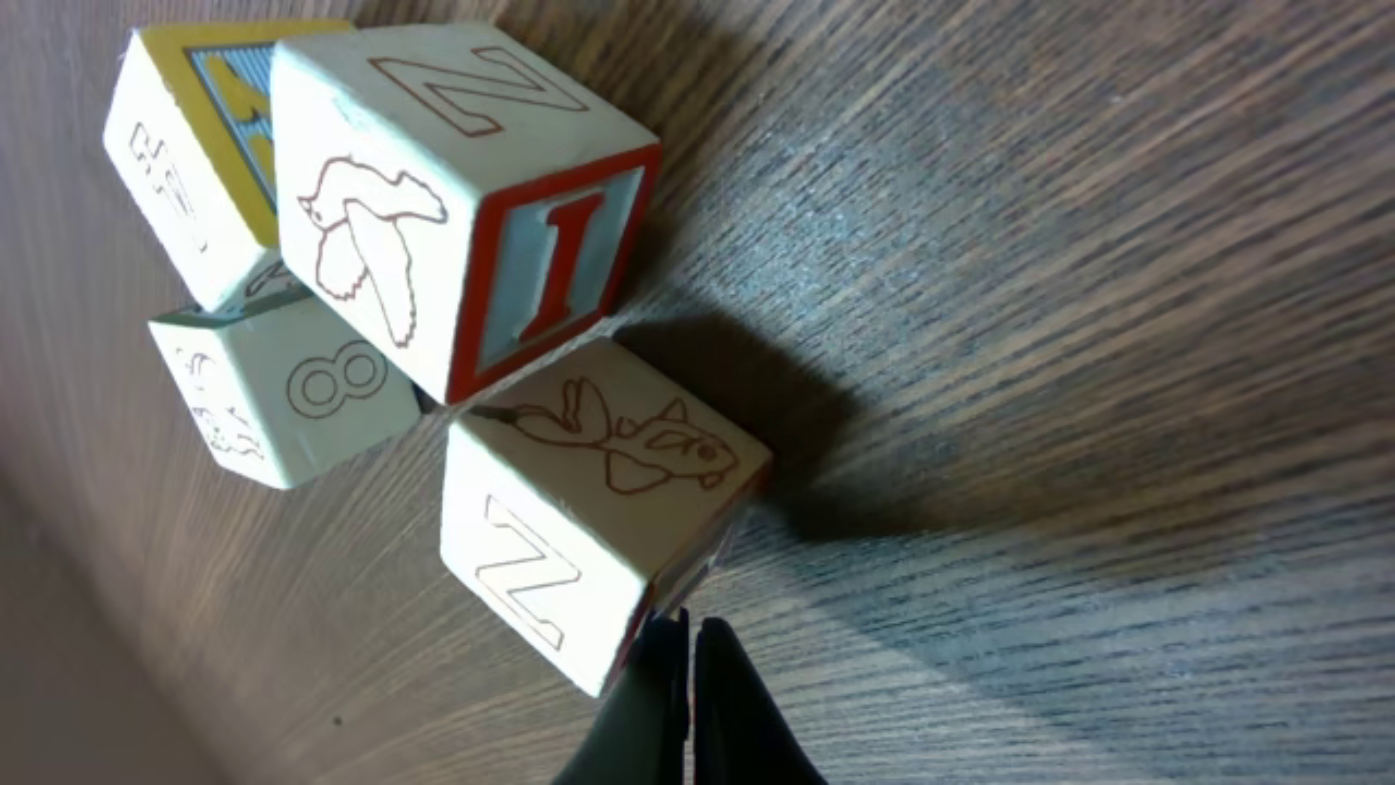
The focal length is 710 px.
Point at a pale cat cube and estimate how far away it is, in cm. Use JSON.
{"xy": [602, 469], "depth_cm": 8.3}
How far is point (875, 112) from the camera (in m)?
0.070
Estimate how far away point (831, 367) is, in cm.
8.5
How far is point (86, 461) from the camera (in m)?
0.360
